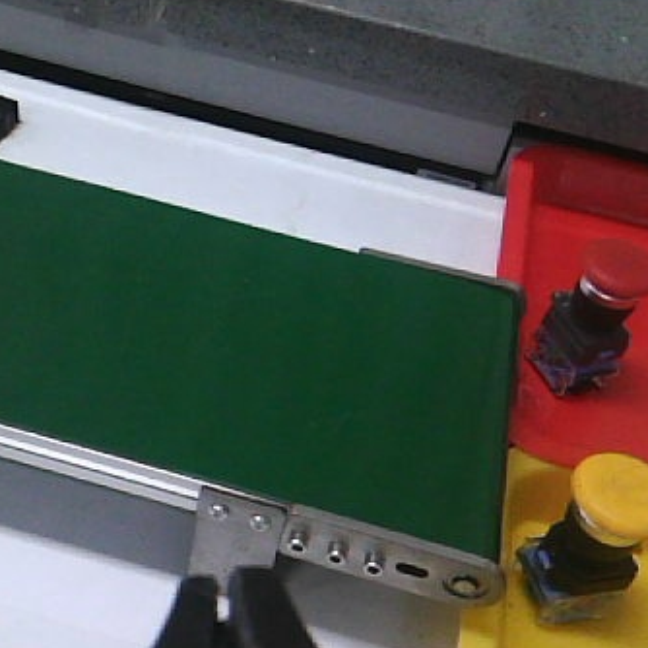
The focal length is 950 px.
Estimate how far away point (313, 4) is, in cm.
54.1
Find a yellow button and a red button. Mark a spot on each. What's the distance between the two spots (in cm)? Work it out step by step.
Yellow button: at (623, 497), depth ≈ 35.1 cm
Red button: at (619, 268), depth ≈ 44.0 cm
Offset across the image ≈ 10.1 cm
Depth offset = 44.0 - 35.1 = 8.9 cm
Straight-line distance = √(offset across the image² + depth offset²) = √(10.1² + 8.9²) = 13.5 cm
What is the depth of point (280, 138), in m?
0.622
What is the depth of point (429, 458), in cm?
36.6
